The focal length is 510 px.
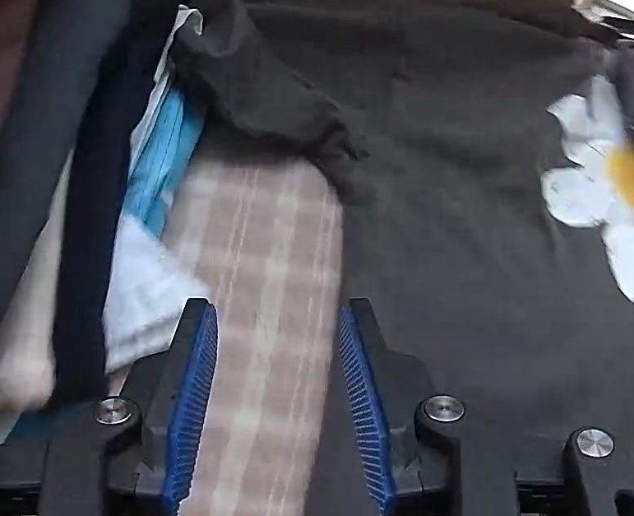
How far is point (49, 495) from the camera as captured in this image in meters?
0.058

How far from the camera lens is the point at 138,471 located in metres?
0.069

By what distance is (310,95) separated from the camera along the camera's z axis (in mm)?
293

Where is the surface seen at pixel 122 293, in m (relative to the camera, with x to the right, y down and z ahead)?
(-0.085, 0.018, 0.214)

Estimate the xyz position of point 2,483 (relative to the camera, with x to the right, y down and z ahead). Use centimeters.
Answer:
(-4.7, 3.7, 6.2)

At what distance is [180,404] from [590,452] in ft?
0.220

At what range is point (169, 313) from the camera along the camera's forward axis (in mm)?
222

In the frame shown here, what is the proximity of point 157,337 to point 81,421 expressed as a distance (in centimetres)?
15.0

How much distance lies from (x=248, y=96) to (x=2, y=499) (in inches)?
9.78

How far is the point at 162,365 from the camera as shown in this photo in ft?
0.299

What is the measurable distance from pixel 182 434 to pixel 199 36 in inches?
9.47

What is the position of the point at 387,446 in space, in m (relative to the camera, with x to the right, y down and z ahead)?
(0.011, 0.030, 0.075)

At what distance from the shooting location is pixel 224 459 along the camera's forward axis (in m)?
0.236

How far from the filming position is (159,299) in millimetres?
220

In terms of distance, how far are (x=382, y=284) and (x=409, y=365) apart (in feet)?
0.586

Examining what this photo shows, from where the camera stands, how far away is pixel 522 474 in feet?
0.229

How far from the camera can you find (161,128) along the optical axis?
0.824 ft
